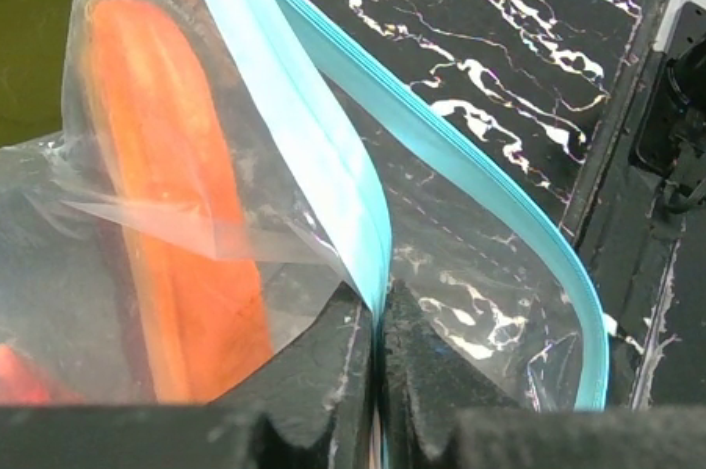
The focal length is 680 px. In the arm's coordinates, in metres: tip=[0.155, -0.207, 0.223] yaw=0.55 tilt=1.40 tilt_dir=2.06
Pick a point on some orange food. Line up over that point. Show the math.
Orange food: at (147, 88)
Spot straight below the gripper: (247, 457)
Error right in the picture ≈ -0.057 m
Error up in the picture ≈ 0.048 m
Picture right, in the arm's axes = (cos(yaw), sin(yaw)) = (cos(0.55), sin(0.55)) = (0.853, 0.523)
Picture up, in the arm's axes = (-sin(yaw), cos(yaw)) = (-0.523, 0.853)
Move = error right · picture right + error up · picture up = -0.057 · (0.853, 0.523) + 0.048 · (-0.523, 0.853) = (-0.074, 0.011) m
Target = tip + move = (0.155, -0.207) + (-0.074, 0.011) = (0.081, -0.196) m
Length of the move = √((-0.074)² + 0.011²) = 0.075 m
Already lined up (within 0.02 m)? 0.075 ≥ 0.02, so no
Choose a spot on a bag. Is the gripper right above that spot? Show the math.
Bag: at (152, 236)
Spot straight below the gripper: (247, 457)
Error right in the picture ≈ -0.050 m
Error up in the picture ≈ 0.014 m
Picture right, in the arm's axes = (cos(yaw), sin(yaw)) = (cos(0.55), sin(0.55)) = (0.853, 0.523)
Picture up, in the arm's axes = (-sin(yaw), cos(yaw)) = (-0.523, 0.853)
Move = error right · picture right + error up · picture up = -0.050 · (0.853, 0.523) + 0.014 · (-0.523, 0.853) = (-0.050, -0.014) m
Target = tip + move = (0.155, -0.207) + (-0.050, -0.014) = (0.105, -0.221) m
Length of the move = √((-0.050)² + (-0.014)²) = 0.052 m
Lined up (within 0.02 m)? 0.052 ≥ 0.02, so no
